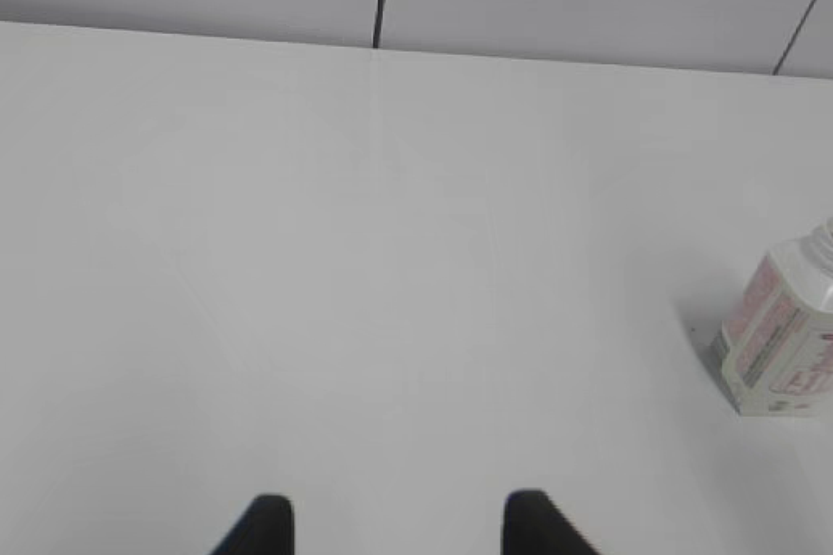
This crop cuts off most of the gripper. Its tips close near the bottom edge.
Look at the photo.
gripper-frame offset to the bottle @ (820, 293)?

0.207 metres to the right / 0.051 metres down / 0.267 metres forward

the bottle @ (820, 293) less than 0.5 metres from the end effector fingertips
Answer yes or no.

Yes

